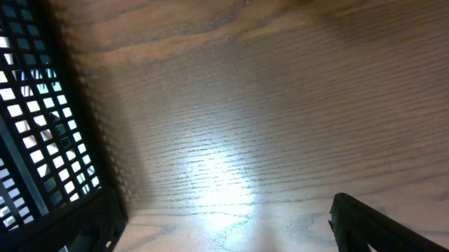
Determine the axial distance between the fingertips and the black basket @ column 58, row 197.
2.7 in along the approach axis.
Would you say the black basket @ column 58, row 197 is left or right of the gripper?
Left for the black basket @ column 58, row 197.
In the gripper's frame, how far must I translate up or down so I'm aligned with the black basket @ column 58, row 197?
You'd move 2.3 in down.
